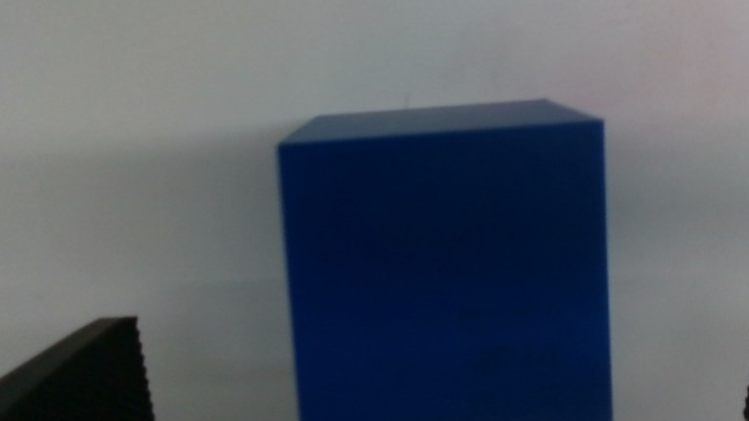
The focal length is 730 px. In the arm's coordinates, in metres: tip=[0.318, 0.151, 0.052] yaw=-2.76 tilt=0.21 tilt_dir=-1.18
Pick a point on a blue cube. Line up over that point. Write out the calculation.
Blue cube: pixel (445, 198)
Where the gripper would land: (461, 357)
Offset right in the picture ≈ -0.002 m
Offset up in the picture ≈ 0.027 m
Picture right, in the arm's axes = (cos(yaw), sin(yaw)) = (cos(-2.76), sin(-2.76)) = (-0.928, -0.372)
Picture up, in the arm's axes = (-sin(yaw), cos(yaw)) = (0.372, -0.928)
Move = offset right × picture right + offset up × picture up = -0.002 × (-0.928, -0.372) + 0.027 × (0.372, -0.928) = (0.012, -0.024) m
New position = tip + move = (0.318, 0.151) + (0.012, -0.024) = (0.330, 0.127) m
Length of the move = √(0.012² + (-0.024)²) = 0.027 m
Already lined up (within 0.02 m)? 0.027 ≥ 0.02, so no
